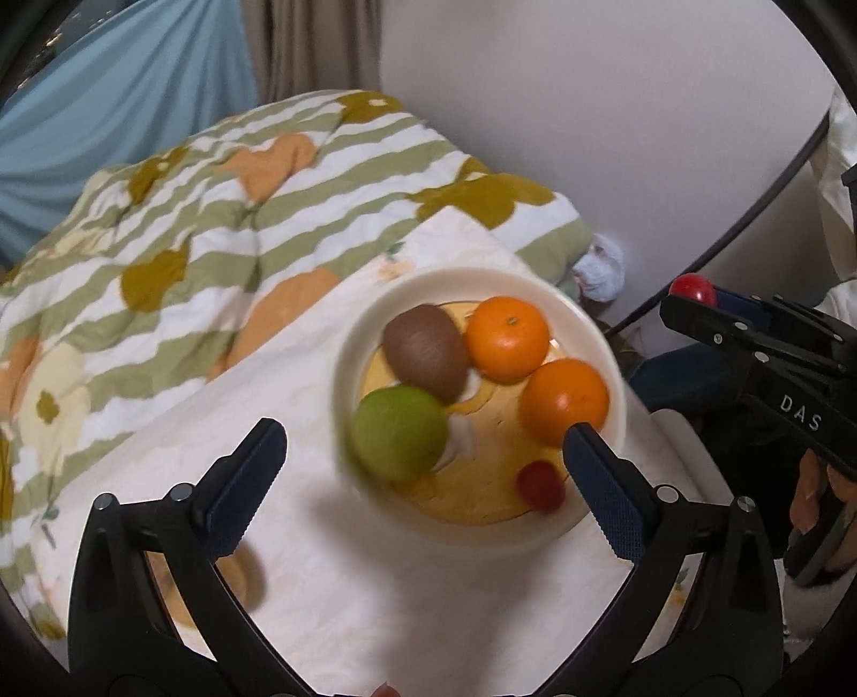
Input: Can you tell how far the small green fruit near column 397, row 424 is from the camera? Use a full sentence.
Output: The camera is separated from the small green fruit near column 397, row 424 by 16.1 cm.
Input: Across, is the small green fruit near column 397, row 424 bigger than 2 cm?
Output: yep
